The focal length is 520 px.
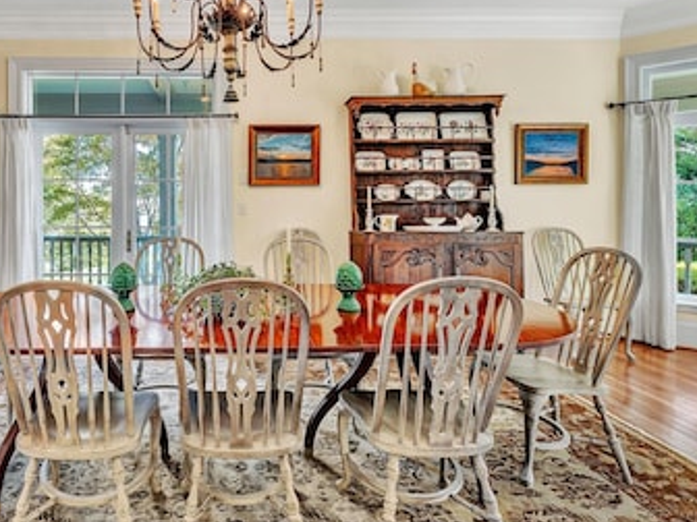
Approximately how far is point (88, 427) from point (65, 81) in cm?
348

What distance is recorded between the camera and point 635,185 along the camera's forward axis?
190 inches

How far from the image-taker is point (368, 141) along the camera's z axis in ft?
14.5

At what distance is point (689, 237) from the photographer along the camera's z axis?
4.95m

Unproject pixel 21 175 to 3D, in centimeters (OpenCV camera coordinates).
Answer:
(-271, -71, 376)

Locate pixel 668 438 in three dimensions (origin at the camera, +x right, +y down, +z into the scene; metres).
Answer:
(1.55, 0.87, 3.16)

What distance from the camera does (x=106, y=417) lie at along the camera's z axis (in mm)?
1566

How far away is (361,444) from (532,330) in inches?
41.2

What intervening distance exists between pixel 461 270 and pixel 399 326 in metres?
2.32

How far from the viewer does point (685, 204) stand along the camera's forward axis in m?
4.94

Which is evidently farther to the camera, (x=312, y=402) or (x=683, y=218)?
(x=683, y=218)

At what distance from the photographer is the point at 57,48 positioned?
12.5 feet

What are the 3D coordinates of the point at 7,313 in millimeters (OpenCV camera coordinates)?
(-1086, 172, 1469)

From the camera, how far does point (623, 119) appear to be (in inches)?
194

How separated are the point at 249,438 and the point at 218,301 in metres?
0.55

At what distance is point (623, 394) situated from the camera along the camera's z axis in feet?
12.3

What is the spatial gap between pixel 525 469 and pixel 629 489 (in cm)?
42

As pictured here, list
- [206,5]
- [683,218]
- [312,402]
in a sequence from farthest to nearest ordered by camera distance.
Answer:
1. [683,218]
2. [312,402]
3. [206,5]

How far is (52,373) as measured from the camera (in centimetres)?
153

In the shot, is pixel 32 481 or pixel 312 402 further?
pixel 312 402

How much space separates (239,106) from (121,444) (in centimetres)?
327

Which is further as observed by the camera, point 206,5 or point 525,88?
point 525,88

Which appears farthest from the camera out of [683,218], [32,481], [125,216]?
[683,218]
